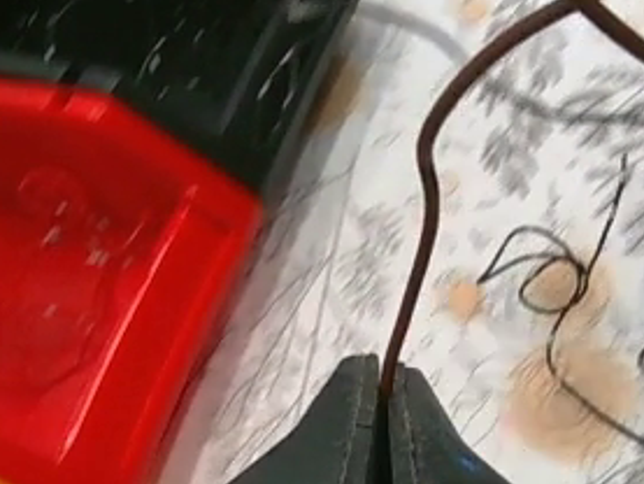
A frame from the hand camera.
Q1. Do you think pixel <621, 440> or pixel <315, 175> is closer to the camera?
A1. Pixel <621, 440>.

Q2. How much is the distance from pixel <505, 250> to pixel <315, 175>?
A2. 8.4cm.

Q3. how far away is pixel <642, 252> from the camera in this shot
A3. 31.5cm.

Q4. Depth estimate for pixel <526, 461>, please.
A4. 28.9cm.

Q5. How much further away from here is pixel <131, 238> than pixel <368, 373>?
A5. 22.6cm.

